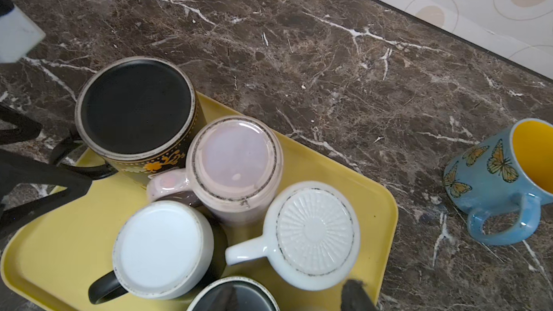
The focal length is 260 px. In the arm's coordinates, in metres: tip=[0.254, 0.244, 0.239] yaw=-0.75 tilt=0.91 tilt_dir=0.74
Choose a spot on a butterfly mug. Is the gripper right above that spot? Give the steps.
Butterfly mug: at (501, 170)
Going straight down, the gripper lands at: (266, 284)
Offset right in the image ≈ 0.249 m
Offset up in the image ≈ 0.104 m
Image right, in the arm's axes = (cos(yaw), sin(yaw)) = (cos(-0.75), sin(-0.75)) = (0.732, -0.682)
Image up, in the arm's axes = (-sin(yaw), cos(yaw)) = (0.682, 0.732)
Move = offset right × image right + offset up × image up = 0.249 × (0.732, -0.682) + 0.104 × (0.682, 0.732) = (0.253, -0.094) m
Target = tip + move = (0.254, 0.244) + (0.253, -0.094) = (0.507, 0.150) m
Distance to move = √(0.253² + (-0.094)²) = 0.270 m
Lined up (within 0.02 m)? 0.270 ≥ 0.02, so no
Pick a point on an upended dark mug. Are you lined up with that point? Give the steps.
Upended dark mug: at (169, 247)
Going straight down, the gripper lands at: (266, 284)
Offset right in the image ≈ -0.080 m
Offset up in the image ≈ 0.026 m
Image right, in the arm's axes = (cos(yaw), sin(yaw)) = (cos(-0.75), sin(-0.75)) = (0.732, -0.682)
Image up, in the arm's axes = (-sin(yaw), cos(yaw)) = (0.682, 0.732)
Move = offset right × image right + offset up × image up = -0.080 × (0.732, -0.682) + 0.026 × (0.682, 0.732) = (-0.041, 0.074) m
Target = tip + move = (0.254, 0.244) + (-0.041, 0.074) = (0.213, 0.318) m
Distance to move = √((-0.041)² + 0.074²) = 0.085 m
Lined up (within 0.02 m)? 0.085 ≥ 0.02, so no
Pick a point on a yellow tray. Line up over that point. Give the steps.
Yellow tray: at (57, 253)
Going straight down, the gripper lands at: (266, 284)
Offset right in the image ≈ -0.225 m
Offset up in the image ≈ 0.028 m
Image right, in the arm's axes = (cos(yaw), sin(yaw)) = (cos(-0.75), sin(-0.75)) = (0.732, -0.682)
Image up, in the arm's axes = (-sin(yaw), cos(yaw)) = (0.682, 0.732)
Move = offset right × image right + offset up × image up = -0.225 × (0.732, -0.682) + 0.028 × (0.682, 0.732) = (-0.146, 0.174) m
Target = tip + move = (0.254, 0.244) + (-0.146, 0.174) = (0.108, 0.418) m
Distance to move = √((-0.146)² + 0.174²) = 0.227 m
Already lined up (within 0.02 m)? 0.227 ≥ 0.02, so no
